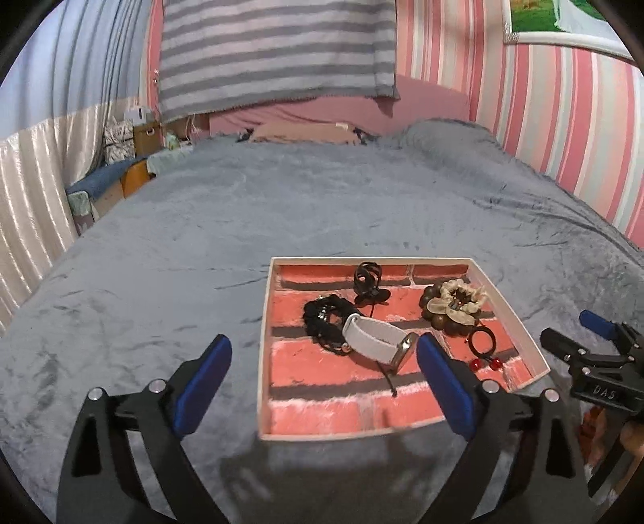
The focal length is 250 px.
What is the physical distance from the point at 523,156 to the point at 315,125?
138.0 centimetres

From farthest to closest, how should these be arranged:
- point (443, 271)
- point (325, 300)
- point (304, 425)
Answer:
1. point (443, 271)
2. point (325, 300)
3. point (304, 425)

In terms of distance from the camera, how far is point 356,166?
892 millimetres

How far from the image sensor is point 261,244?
428 millimetres

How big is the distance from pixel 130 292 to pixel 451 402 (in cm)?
41.5

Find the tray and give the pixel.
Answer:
(509, 302)

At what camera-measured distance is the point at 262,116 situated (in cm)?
146.5

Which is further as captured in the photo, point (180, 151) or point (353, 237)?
point (180, 151)

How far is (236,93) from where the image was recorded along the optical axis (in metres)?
1.33

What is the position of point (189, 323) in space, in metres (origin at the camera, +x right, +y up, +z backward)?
(-0.167, -0.073, -0.272)

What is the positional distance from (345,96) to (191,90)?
3.643 feet

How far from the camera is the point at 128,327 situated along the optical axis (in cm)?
24.7

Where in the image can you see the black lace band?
(322, 319)

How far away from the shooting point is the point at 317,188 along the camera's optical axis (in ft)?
2.19

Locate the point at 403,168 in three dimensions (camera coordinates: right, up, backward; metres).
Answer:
(0.340, 0.403, -0.954)

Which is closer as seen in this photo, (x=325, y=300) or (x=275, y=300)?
(x=325, y=300)

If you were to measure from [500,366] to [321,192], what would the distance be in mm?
569

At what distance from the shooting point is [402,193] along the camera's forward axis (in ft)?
2.27

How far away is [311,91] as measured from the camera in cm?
138.4

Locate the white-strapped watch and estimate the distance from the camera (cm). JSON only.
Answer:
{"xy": [380, 343], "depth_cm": 21.9}
